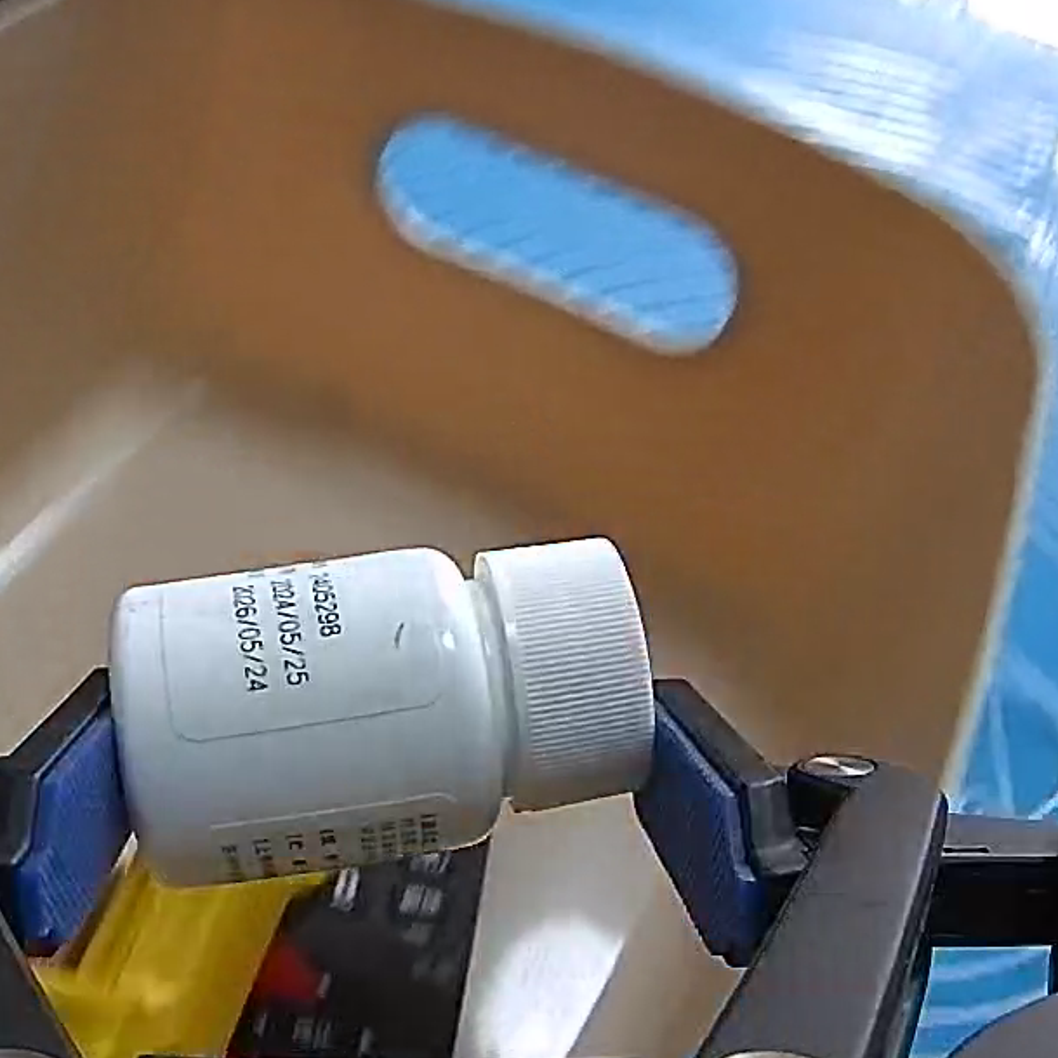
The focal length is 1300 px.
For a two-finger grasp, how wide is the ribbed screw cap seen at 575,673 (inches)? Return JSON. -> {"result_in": 0.5}
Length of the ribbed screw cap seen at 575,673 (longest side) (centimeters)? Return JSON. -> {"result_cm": 2.5}
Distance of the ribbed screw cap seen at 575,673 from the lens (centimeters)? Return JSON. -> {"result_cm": 11.9}
